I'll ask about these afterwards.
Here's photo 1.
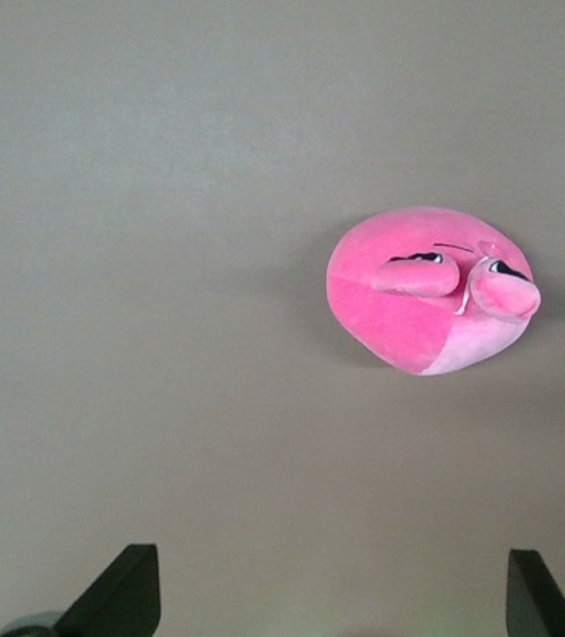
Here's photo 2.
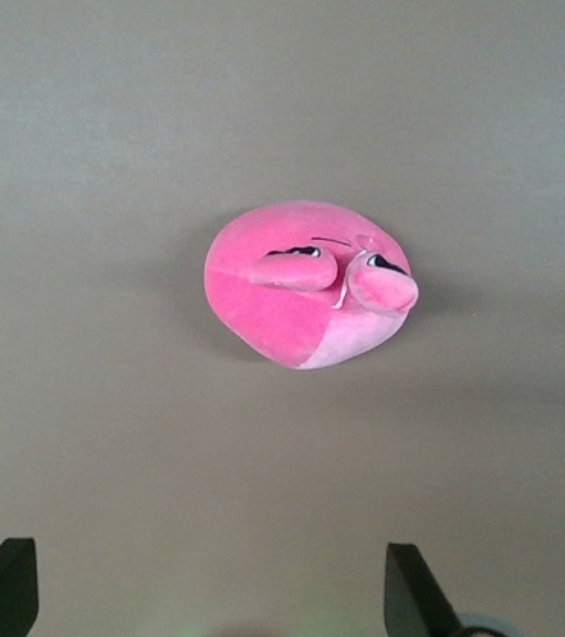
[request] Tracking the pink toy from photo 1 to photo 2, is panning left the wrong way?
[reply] no
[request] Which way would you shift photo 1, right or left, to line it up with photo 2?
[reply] left
